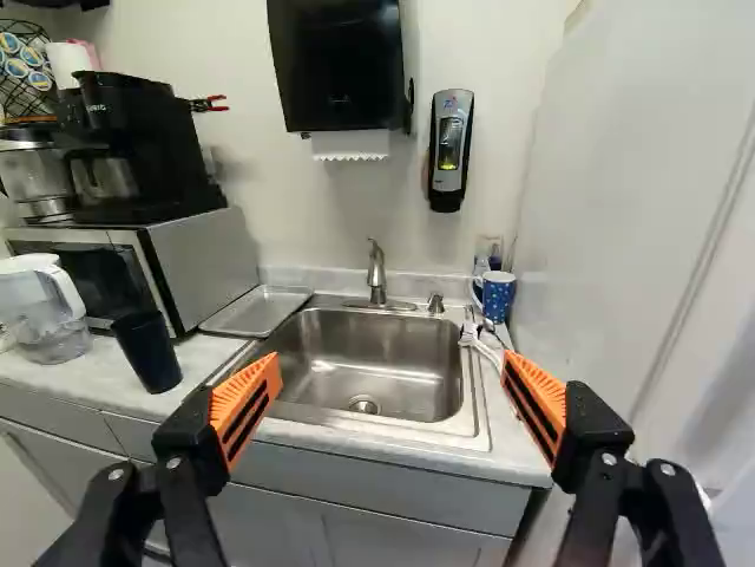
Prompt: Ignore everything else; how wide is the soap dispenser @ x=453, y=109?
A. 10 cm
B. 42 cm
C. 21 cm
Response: A

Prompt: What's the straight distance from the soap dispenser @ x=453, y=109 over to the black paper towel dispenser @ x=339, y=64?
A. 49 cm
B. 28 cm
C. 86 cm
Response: B

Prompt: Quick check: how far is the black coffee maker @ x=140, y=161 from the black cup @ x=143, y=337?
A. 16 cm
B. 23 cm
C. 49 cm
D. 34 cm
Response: C

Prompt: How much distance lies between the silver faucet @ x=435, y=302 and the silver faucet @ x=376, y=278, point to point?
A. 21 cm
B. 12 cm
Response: A

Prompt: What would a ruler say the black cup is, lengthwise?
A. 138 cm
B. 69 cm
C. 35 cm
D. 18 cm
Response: D

